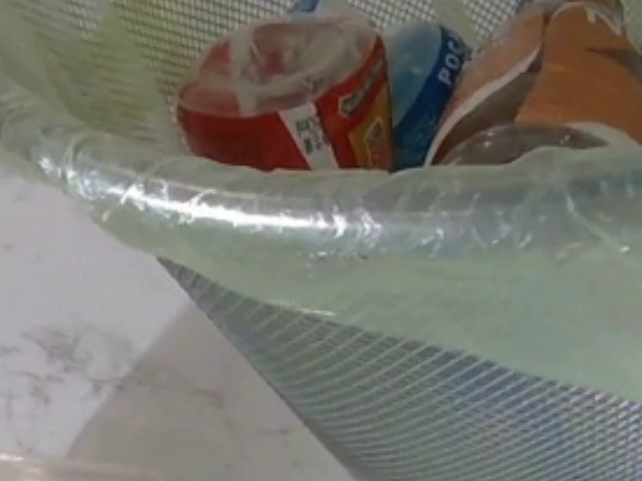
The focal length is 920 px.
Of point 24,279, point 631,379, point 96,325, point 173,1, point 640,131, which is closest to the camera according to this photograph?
point 631,379

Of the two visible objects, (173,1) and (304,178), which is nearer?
(304,178)

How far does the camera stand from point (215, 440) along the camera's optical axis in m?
0.424

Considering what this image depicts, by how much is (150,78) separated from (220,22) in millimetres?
44

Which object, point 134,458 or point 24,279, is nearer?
point 134,458

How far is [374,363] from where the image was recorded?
0.179 m

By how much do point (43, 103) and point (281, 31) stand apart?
6.11 inches

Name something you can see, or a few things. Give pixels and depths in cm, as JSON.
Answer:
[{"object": "bin", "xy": [131, 197], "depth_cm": 13.2}]

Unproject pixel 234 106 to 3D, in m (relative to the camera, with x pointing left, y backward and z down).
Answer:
(0.026, -0.276, -0.039)

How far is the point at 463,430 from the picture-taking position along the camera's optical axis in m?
0.203

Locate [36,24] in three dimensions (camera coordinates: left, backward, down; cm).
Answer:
(7.3, -23.6, -5.6)

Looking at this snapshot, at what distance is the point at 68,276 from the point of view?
1.662ft

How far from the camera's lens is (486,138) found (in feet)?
0.829

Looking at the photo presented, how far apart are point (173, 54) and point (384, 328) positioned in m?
0.191

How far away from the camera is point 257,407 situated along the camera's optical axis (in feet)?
1.402

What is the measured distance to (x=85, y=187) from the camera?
0.136 metres

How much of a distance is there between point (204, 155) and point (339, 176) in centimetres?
17.4

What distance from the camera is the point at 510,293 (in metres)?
0.121
